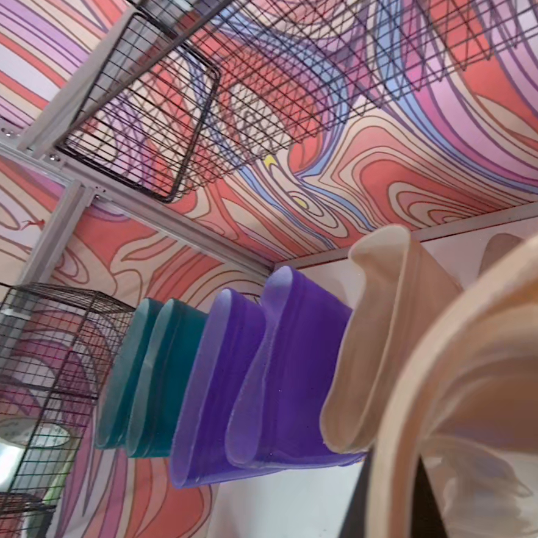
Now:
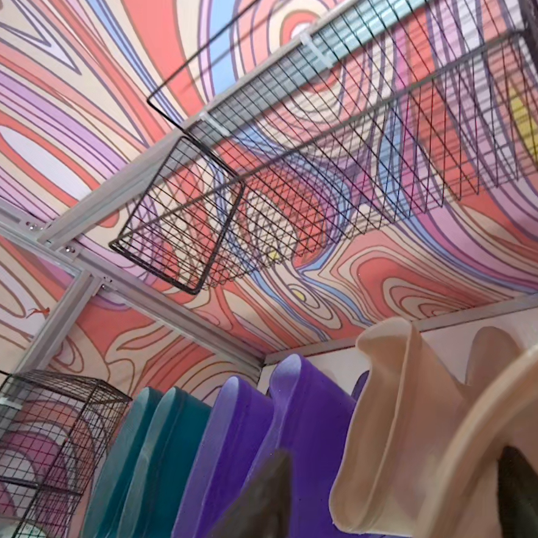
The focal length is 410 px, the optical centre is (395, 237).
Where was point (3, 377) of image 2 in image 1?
[5, 289]
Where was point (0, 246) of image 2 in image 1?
out of view
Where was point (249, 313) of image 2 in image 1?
[253, 223]
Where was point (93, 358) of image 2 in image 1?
[97, 270]
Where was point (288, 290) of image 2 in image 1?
[289, 197]
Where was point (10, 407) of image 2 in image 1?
[18, 318]
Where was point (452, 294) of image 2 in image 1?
[464, 200]
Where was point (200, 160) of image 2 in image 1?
[170, 47]
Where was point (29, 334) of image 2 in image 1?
[26, 246]
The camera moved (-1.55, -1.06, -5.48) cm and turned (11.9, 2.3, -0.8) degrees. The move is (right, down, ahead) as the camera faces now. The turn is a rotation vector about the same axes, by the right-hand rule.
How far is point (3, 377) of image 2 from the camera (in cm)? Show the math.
Match in image 1: (5, 289)
Lens distortion: small, but non-square pixels can throw off triangulation
Estimated depth ~ 60.3 cm
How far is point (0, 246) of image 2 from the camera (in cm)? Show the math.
Match in image 1: out of view, so can't triangulate
Estimated depth ~ 64.3 cm
